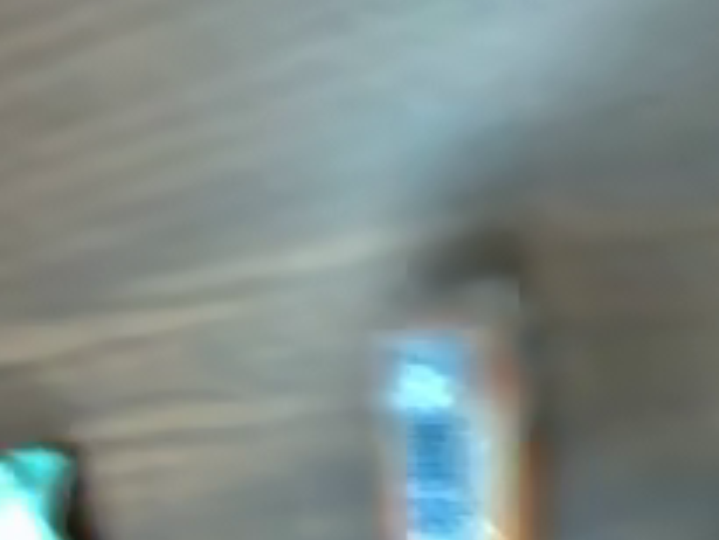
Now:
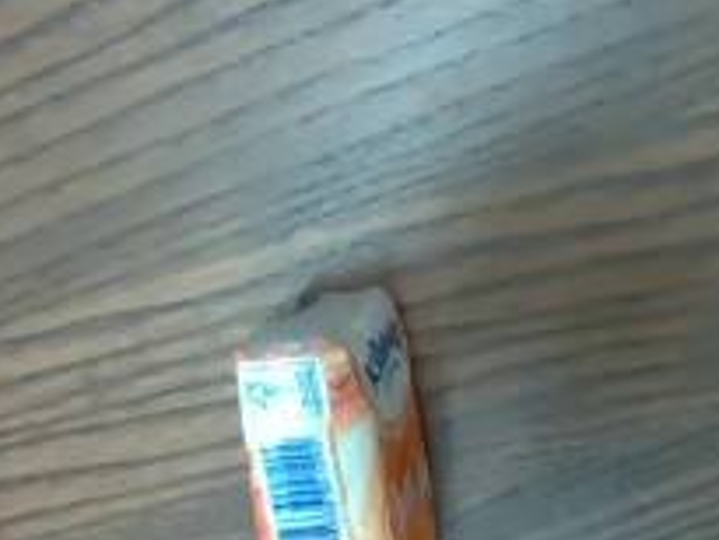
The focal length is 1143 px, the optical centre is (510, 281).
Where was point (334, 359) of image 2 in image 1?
[485, 339]
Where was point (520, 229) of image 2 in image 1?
[647, 225]
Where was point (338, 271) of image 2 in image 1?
[470, 257]
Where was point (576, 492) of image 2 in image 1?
[680, 489]
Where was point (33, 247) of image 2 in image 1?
[164, 209]
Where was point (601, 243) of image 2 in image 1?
out of view
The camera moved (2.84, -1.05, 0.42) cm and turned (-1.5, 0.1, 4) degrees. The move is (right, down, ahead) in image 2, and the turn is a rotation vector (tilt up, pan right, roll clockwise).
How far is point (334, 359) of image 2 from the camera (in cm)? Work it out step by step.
In image 1: (485, 339)
Lens distortion: small
With the camera's turn undone = (485, 339) rotated by (1.5, -0.1, -4) degrees = (486, 311)
Disparity in x = 486 - 334 = 152 px
Pixels from centre = 486 - 510 = -24 px
Depth = (focal length · move right - pixels from centre · move ahead) / disparity = (1143 · 2.84 - (-24) · 0.42) / 152 = (3246.12 - (-10.08)) / 152 = 3256.2 / 152 = 21.4 cm
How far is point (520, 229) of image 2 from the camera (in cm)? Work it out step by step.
In image 1: (647, 225)
Lens distortion: small
With the camera's turn undone = (647, 225) rotated by (1.5, -0.1, -4) degrees = (640, 186)
Disparity in x = 640 - 520 = 120 px
Pixels from centre = 640 - 510 = 130 px
Depth = (focal length · move right - pixels from centre · move ahead) / disparity = (1143 · 2.84 - 130 · 0.42) / 120 = (3246.12 - 54.6) / 120 = 3191.52 / 120 = 26.6 cm
